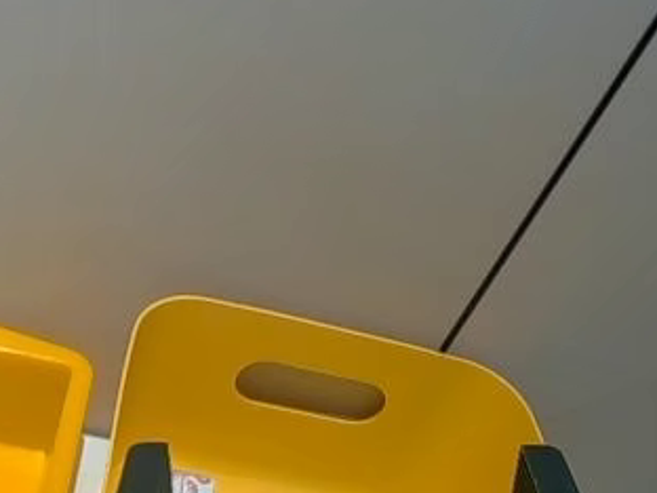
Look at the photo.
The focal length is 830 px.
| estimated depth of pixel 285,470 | 0.46 m. |
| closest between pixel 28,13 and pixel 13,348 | Pixel 28,13. |
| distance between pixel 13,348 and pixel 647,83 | 0.30 m. |
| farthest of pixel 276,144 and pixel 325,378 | Pixel 325,378. |
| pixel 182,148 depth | 0.35 m. |
